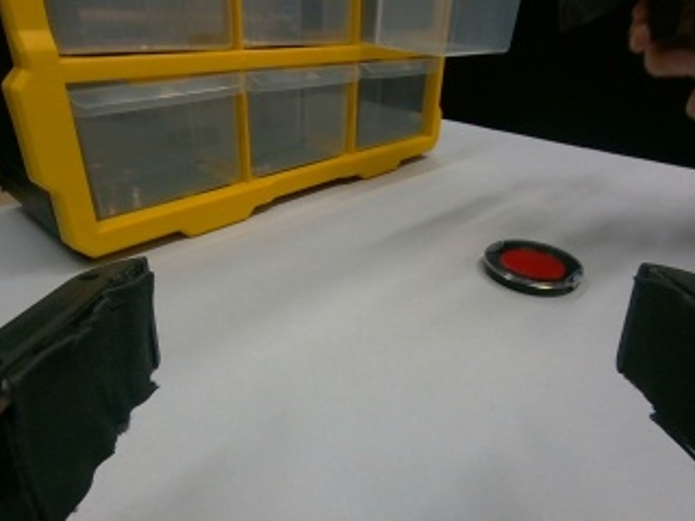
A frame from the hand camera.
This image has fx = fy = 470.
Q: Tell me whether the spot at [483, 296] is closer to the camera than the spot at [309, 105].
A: yep
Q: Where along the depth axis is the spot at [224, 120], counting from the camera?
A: The camera is 33.6cm from the spot at [224, 120].
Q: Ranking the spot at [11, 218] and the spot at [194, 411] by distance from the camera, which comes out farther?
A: The spot at [11, 218], by depth.
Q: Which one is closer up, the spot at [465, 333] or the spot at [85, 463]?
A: The spot at [85, 463] is closer.
